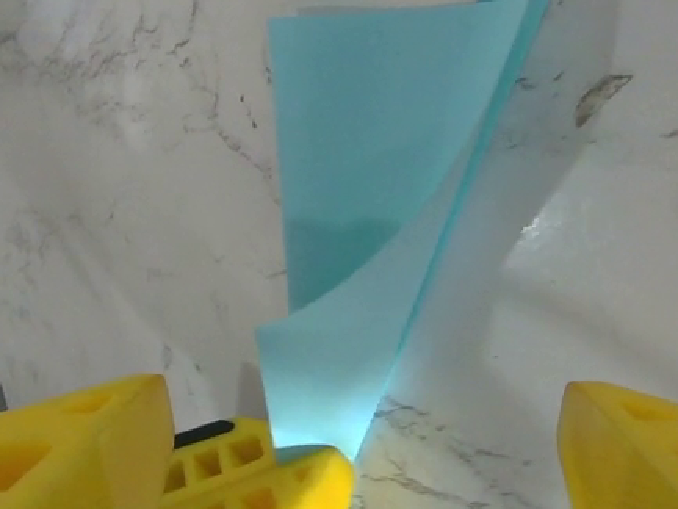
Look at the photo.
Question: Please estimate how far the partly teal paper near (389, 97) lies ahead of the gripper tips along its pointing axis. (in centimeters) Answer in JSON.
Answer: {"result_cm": 7.2}

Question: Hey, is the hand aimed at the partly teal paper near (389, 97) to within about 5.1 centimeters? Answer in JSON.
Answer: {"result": true}

